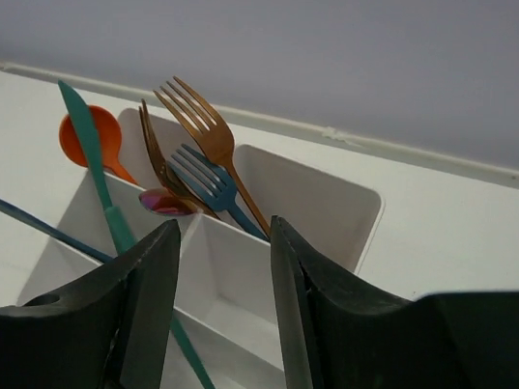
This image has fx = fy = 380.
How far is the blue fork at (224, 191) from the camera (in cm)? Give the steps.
Real size: about 2.2 cm
Edge pixels: (209, 207), (234, 183)
Size in pixels = sqrt((234 - 209)^2 + (207 - 183)^2) = 35 px
Depth = focal length * real size / size in pixels = 380 * 2.2 / 35 = 23.9 cm
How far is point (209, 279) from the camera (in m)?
0.265
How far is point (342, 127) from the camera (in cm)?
45.9
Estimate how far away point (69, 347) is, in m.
0.052
